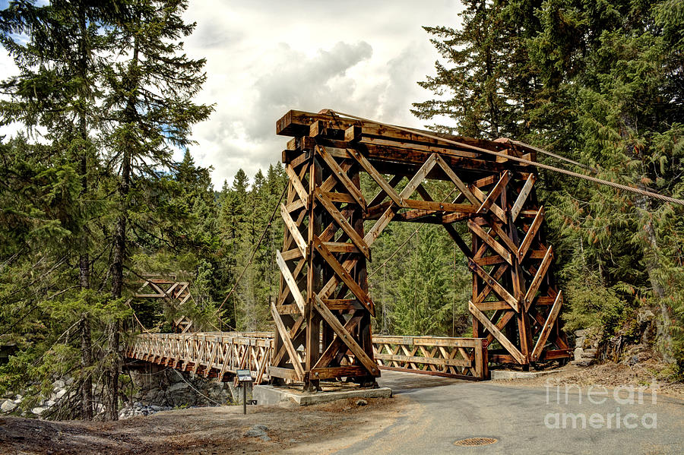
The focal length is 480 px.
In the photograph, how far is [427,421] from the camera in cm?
647

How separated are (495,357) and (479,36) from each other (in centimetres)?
1375

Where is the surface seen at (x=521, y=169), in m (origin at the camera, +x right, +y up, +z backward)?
(4.50, 1.45, -11.98)

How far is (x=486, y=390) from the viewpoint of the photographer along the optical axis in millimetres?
9164

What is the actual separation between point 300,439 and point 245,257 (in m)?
44.1

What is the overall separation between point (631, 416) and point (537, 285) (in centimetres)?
530

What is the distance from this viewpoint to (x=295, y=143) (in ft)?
30.9

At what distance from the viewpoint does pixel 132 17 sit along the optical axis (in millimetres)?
7844

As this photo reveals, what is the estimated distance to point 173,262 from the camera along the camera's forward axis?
49.7ft

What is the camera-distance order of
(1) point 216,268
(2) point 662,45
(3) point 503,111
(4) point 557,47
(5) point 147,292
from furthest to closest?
(1) point 216,268 → (5) point 147,292 → (3) point 503,111 → (4) point 557,47 → (2) point 662,45

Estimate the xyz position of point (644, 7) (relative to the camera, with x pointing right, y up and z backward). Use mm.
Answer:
(7688, 5576, -12148)

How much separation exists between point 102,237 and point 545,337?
13111 millimetres

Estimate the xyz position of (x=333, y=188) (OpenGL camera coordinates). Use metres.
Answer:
(-0.17, 0.75, -9.25)

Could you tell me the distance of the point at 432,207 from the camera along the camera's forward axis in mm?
10289

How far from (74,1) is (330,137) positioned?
15.1 ft

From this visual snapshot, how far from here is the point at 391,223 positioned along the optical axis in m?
50.9

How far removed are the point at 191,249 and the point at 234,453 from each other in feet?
36.2

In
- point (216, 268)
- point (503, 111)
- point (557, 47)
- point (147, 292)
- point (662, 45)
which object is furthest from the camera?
point (216, 268)

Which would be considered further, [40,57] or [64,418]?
[64,418]

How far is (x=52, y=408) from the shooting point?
14648 mm

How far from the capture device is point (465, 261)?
33.3 metres

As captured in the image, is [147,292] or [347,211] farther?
[147,292]

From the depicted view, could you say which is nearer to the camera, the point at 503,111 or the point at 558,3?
the point at 558,3
